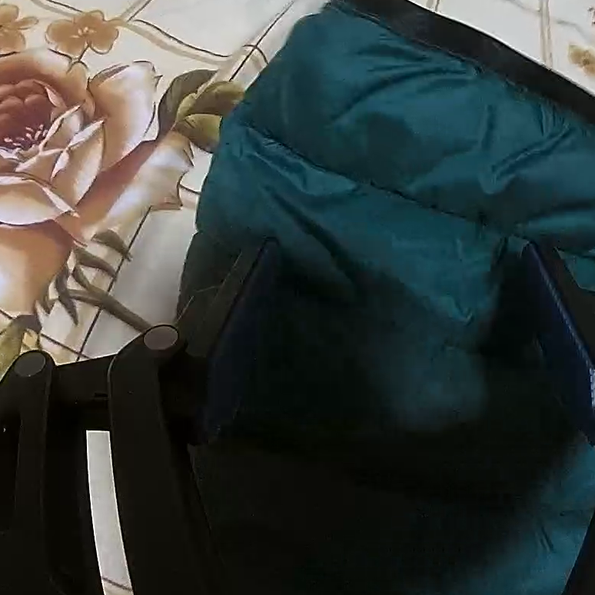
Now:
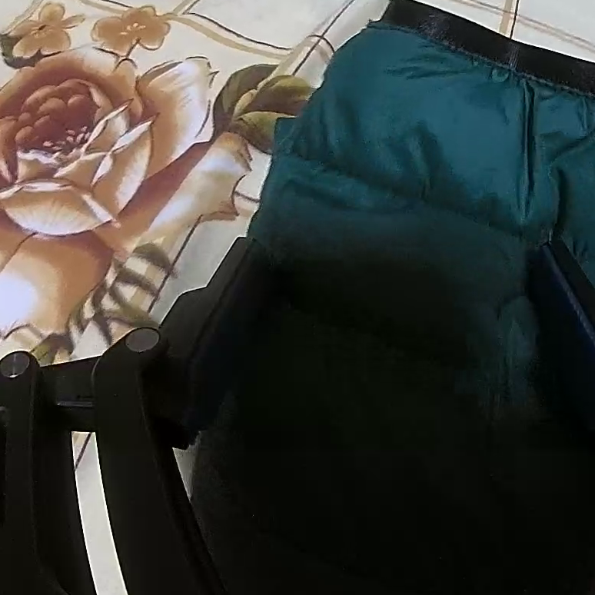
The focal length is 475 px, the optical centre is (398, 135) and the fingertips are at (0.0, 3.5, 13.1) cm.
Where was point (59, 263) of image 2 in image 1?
[24, 250]
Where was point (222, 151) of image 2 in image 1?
[169, 148]
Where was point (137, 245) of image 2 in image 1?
[95, 232]
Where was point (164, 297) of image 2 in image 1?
[121, 278]
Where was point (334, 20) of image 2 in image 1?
[267, 31]
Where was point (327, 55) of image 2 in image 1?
[260, 64]
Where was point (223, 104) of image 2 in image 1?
[167, 105]
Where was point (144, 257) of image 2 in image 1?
[103, 243]
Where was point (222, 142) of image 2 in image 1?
[169, 140]
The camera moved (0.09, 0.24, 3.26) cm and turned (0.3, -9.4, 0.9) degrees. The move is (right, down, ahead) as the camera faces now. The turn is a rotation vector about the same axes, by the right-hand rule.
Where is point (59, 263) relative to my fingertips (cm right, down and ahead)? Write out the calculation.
In image 1: (24, 250)
Lens distortion: too large to triangulate
Depth by eye ≈ 16.2 cm
Right of the camera ≈ -14.7 cm
Down from the camera ≈ 5.6 cm
From the fingertips = (right, down, depth) - fingertips = (-14.7, 5.6, 16.2) - (0.0, 3.5, 13.1) = (-14.7, 2.1, 3.1) cm
Would closing now pinch that exact spot? no
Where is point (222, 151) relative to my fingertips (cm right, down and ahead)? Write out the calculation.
In image 1: (169, 148)
Lens distortion: too large to triangulate
Depth by eye ≈ 20.2 cm
Right of the camera ≈ -7.9 cm
Down from the camera ≈ 0.7 cm
From the fingertips = (right, down, depth) - fingertips = (-7.9, 0.7, 20.2) - (0.0, 3.5, 13.1) = (-7.9, -2.8, 7.1) cm
Would closing now pinch that exact spot? no
